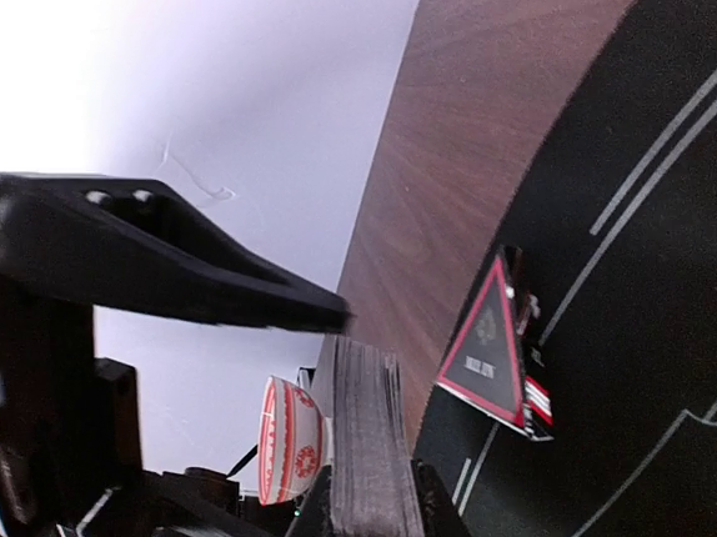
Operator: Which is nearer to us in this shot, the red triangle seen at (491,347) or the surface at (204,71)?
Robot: the red triangle seen at (491,347)
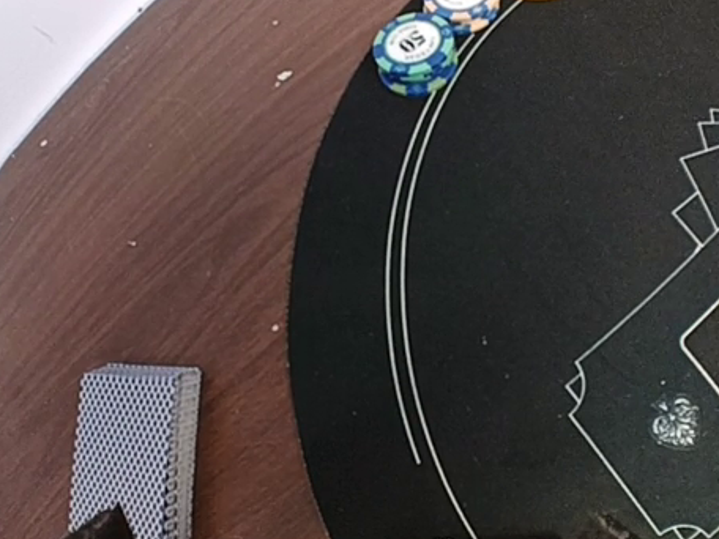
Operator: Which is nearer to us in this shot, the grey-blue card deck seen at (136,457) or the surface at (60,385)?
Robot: the grey-blue card deck seen at (136,457)
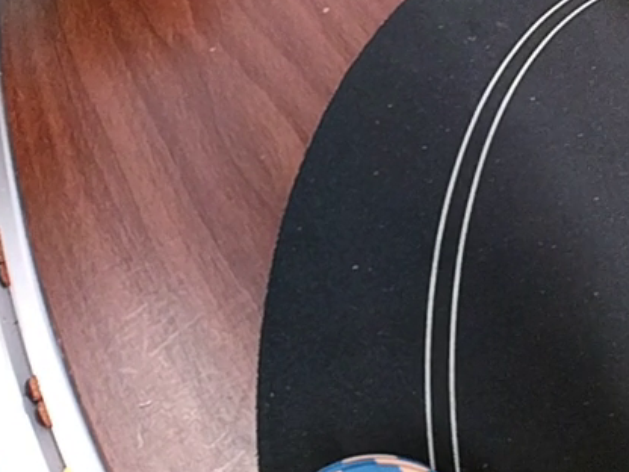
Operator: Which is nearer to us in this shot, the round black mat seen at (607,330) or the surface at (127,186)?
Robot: the round black mat seen at (607,330)
